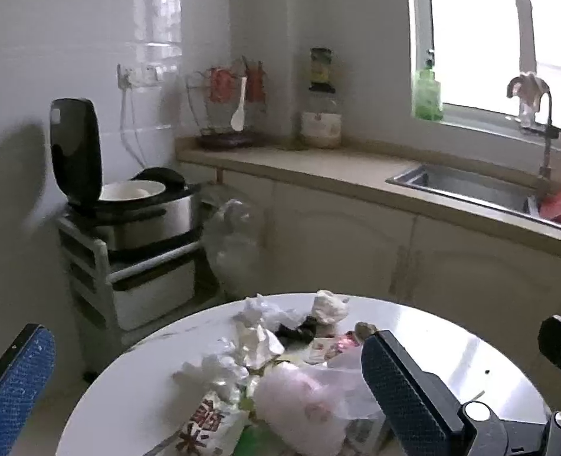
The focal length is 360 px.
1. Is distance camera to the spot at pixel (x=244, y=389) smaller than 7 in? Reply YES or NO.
NO
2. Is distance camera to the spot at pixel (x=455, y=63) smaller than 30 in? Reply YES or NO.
NO
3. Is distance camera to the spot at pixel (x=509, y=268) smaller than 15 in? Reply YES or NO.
NO
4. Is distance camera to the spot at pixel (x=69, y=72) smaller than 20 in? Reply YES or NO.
NO
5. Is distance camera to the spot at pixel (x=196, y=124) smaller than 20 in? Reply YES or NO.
NO
